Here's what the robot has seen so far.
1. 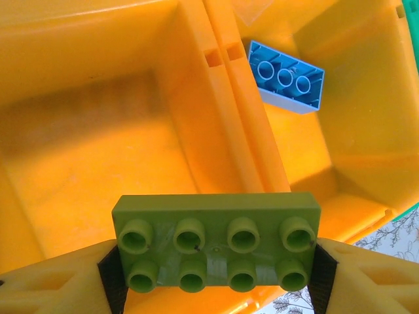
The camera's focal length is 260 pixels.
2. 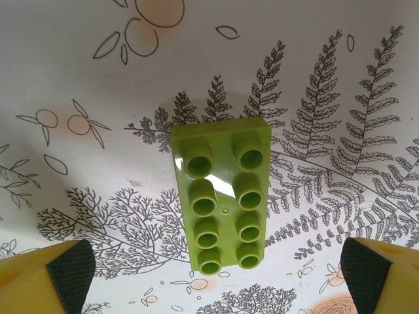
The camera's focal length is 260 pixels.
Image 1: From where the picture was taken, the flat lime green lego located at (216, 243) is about 8.2 centimeters away.
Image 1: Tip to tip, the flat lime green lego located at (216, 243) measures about 6.1 centimeters.
